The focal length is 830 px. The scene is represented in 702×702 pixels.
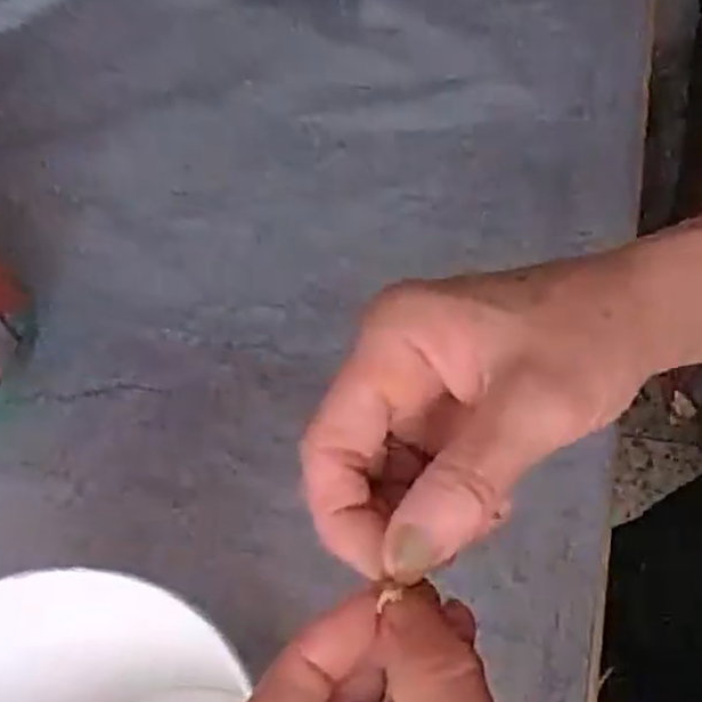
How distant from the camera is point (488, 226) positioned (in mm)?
502

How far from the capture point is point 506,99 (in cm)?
54.8

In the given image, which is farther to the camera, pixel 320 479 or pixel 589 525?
pixel 589 525

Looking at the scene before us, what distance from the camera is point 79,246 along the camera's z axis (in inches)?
21.31

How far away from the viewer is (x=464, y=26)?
58.0 centimetres

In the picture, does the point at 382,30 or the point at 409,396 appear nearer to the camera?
the point at 409,396

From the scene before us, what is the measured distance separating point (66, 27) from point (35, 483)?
0.352 metres

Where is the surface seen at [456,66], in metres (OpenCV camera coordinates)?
(0.072, -0.195, 0.564)

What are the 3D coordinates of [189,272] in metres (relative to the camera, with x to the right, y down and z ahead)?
(-0.096, -0.048, 0.524)

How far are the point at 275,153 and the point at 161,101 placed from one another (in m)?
0.098

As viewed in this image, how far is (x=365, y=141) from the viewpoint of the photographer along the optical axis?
0.549 meters

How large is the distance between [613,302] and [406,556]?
9.8 cm

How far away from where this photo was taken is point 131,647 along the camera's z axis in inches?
12.34

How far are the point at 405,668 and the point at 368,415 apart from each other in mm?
71

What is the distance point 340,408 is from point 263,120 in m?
0.376

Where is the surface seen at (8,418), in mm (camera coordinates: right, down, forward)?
(-185, 37, 487)

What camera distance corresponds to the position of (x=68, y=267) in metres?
0.533

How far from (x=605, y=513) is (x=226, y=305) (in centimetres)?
25.0

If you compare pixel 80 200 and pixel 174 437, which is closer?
pixel 174 437

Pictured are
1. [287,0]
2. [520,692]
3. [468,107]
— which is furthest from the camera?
[287,0]

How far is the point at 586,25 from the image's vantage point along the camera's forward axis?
1.896 feet

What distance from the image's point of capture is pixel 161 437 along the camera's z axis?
466mm

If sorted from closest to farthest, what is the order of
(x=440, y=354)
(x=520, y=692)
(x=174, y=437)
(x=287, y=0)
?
(x=440, y=354) < (x=520, y=692) < (x=174, y=437) < (x=287, y=0)
